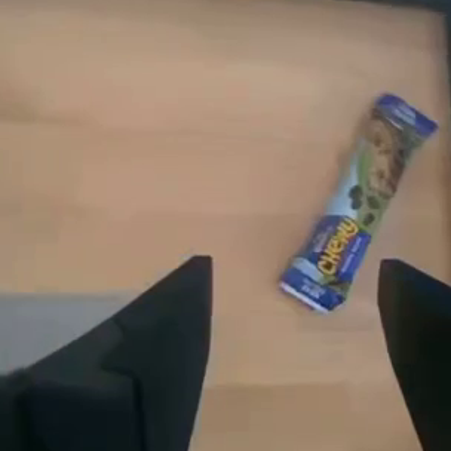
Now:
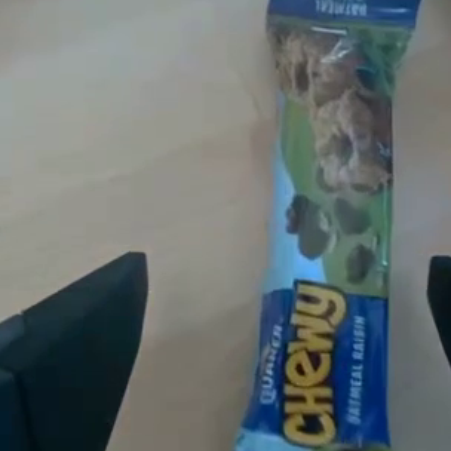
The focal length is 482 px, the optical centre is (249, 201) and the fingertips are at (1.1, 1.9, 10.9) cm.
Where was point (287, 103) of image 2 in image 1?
[366, 146]
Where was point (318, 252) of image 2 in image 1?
[356, 208]
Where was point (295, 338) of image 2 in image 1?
[335, 234]
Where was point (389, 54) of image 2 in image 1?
[413, 147]
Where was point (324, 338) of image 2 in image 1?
[345, 239]
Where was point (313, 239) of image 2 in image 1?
[356, 203]
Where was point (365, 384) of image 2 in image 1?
[352, 261]
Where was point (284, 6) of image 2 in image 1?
[381, 104]
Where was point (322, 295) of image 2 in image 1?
[351, 224]
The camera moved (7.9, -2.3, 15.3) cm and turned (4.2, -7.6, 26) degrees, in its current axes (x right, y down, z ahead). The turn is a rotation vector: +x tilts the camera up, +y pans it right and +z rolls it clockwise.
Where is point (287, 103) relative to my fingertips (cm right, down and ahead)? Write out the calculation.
Same point in image 1: (366, 146)
Lens distortion: small
Corrected for the turn = (366, 146) rotated by (-4.2, 7.6, -26) degrees = (403, 118)
Disparity in x = 403 - 287 = 116 px
Pixels from centre = 403 - 249 = 154 px
Depth = (focal length × move right - pixels from centre × move ahead) / disparity = (482 × 7.9 - 154 × 15.3) / 116 = (3807.8 - 2356.2) / 116 = 1451.6 / 116 = 12.5 cm
Right of the camera = (x - centre x) × depth / focal length = (287 - 249) × 12.5 / 482 = 1.0 cm
Down from the camera = (y - centre y) × depth / focal length = (103 - 201) × 12.5 / 482 = -2.5 cm
Offset = (right, down, depth) - fingertips = (1.0, -2.5, 12.5) - (1.1, 1.9, 10.9) = (-0.1, -4.4, 1.6) cm
Between the fingers? no
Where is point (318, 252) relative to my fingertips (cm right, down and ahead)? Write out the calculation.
Same point in image 1: (356, 208)
Lens distortion: small
Corrected for the turn = (356, 208) rotated by (-4.2, 7.6, -26) degrees = (423, 179)
Disparity in x = 423 - 318 = 105 px
Pixels from centre = 423 - 249 = 174 px
Depth = (focal length × move right - pixels from centre × move ahead) / disparity = (482 × 7.9 - 174 × 15.3) / 105 = (3807.8 - 2662.2) / 105 = 1145.6 / 105 = 10.9 cm
Right of the camera = (x - centre x) × depth / focal length = (318 - 249) × 10.9 / 482 = 1.6 cm
Down from the camera = (y - centre y) × depth / focal length = (252 - 201) × 10.9 / 482 = 1.2 cm
Offset = (right, down, depth) - fingertips = (1.6, 1.2, 10.9) - (1.1, 1.9, 10.9) = (0.5, -0.7, 0.0) cm
Between the fingers? yes
